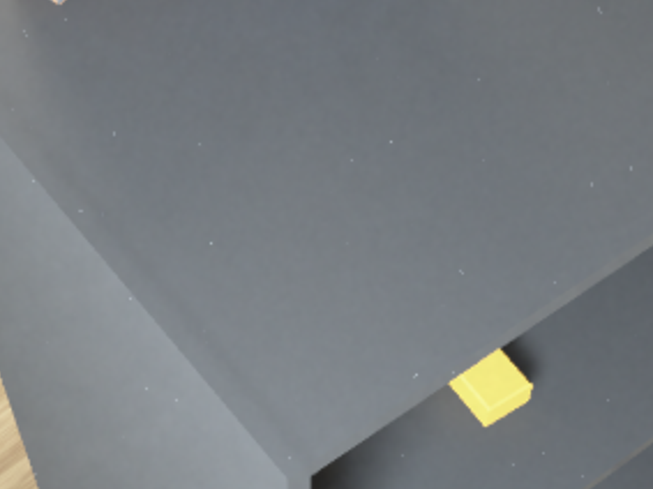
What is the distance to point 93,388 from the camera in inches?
24.38

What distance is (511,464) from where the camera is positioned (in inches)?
27.16

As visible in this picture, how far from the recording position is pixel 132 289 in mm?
486

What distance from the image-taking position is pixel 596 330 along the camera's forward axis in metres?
0.736

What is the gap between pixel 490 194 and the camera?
51.3cm

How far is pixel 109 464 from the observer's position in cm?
68.0
